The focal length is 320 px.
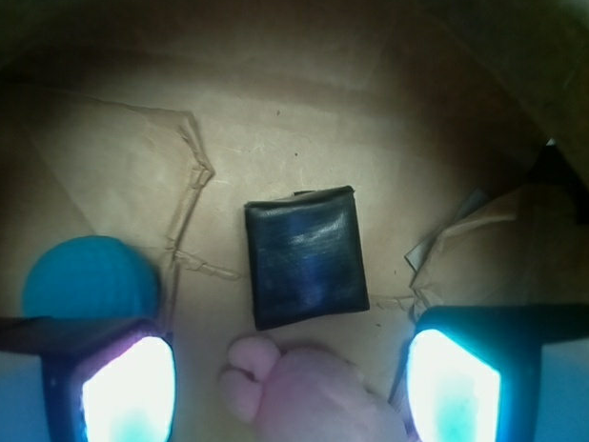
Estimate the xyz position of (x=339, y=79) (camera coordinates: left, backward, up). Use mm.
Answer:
(-19, -132, 59)

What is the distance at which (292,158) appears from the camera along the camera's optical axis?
0.135m

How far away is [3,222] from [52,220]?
0.070 feet

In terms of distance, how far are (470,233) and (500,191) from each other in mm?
27

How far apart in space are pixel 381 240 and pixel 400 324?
0.126 feet

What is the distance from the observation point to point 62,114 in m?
0.119

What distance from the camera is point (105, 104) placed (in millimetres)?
122

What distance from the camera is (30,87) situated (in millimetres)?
117

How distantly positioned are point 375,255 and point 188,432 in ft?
0.365

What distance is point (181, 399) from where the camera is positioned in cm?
12.5

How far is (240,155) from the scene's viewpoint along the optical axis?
13.1 cm

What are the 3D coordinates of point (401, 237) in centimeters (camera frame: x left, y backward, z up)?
(-4.8, -14.3, -0.7)

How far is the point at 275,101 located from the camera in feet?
0.433

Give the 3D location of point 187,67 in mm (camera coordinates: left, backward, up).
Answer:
(43, -124, 63)

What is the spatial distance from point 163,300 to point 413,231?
113mm

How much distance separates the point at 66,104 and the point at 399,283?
0.162 metres

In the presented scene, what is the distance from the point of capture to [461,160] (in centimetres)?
14.6

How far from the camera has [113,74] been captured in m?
0.121
